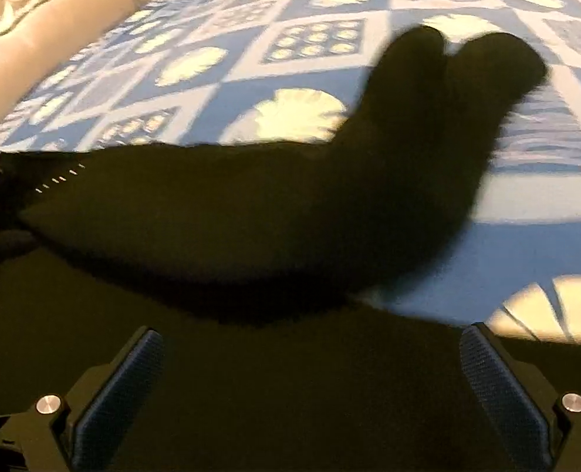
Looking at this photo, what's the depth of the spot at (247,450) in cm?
15.2 centimeters
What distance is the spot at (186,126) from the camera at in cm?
38.6 centimeters
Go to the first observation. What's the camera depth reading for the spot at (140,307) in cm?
22.3 centimeters
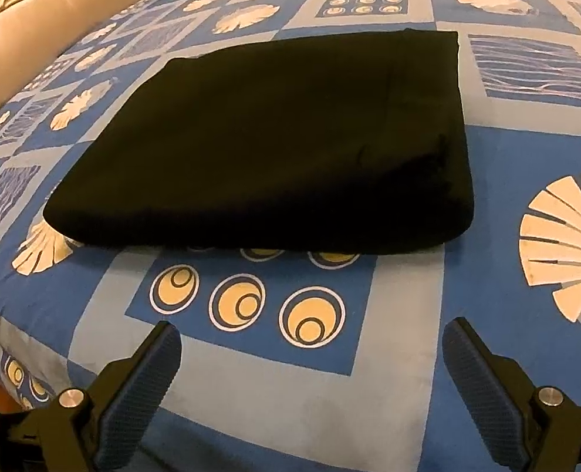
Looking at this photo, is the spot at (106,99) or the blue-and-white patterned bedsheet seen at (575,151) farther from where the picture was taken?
the spot at (106,99)
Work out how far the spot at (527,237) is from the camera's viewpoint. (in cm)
17.9 centimeters
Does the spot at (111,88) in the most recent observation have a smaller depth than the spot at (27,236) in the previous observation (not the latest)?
no
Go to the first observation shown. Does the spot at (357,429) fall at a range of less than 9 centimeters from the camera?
no
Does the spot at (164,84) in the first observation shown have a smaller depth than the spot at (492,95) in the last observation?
no
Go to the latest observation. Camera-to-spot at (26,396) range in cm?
22.6 centimeters
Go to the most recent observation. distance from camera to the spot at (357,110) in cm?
20.4 centimeters
